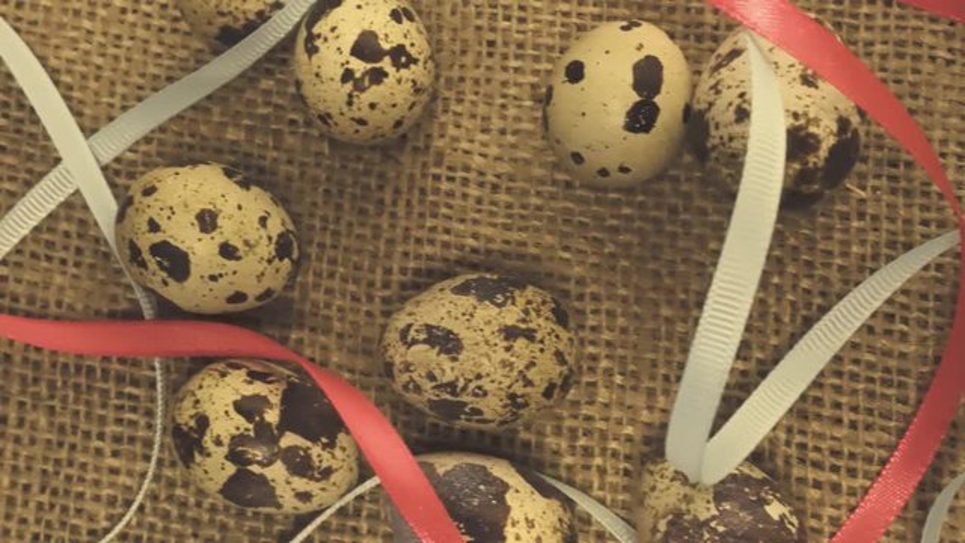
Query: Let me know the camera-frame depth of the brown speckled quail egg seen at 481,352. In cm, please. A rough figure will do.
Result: Depth: 29 cm.
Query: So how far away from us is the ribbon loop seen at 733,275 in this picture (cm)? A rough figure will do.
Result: 29 cm from the camera.
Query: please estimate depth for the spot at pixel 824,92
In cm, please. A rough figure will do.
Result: The depth is 30 cm.
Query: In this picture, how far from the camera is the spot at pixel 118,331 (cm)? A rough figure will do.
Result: I'd say 31 cm.
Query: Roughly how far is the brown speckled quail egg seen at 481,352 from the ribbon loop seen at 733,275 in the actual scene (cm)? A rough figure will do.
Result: They're about 4 cm apart.
